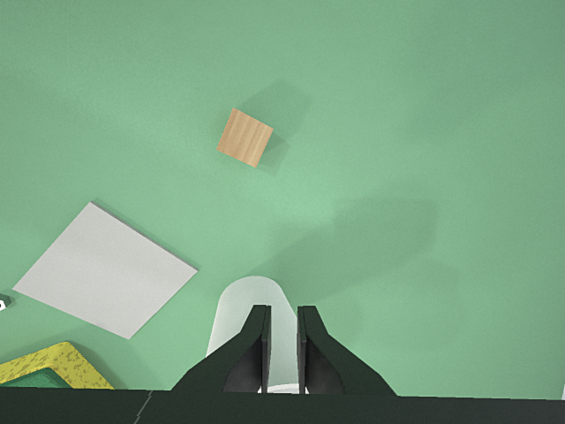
Vertical misalignment, gripper frame, to the spot at pixel x=361, y=30: how much and which way?

Up 15.3 cm

fingertips to the block at pixel x=244, y=138, forward component along the gripper's pointing direction only?

Around 4.7 cm

From the tips of the fingers, how far is it to the tile at pixel x=106, y=273?

Around 14.4 cm

What translation, sideways and vertical only, points the jaws at the block at pixel x=244, y=138?

Left 2.3 cm and up 8.3 cm

Along the approach axis only, how far from the fingertips to the spot at pixel x=379, y=156?

Around 9.8 cm

What's the fingertip-to-target distance if the target is the spot at pixel x=36, y=137?

Around 16.8 cm

What side-to-side motion aligns the claw with the spot at pixel x=361, y=30?

Right 4.8 cm

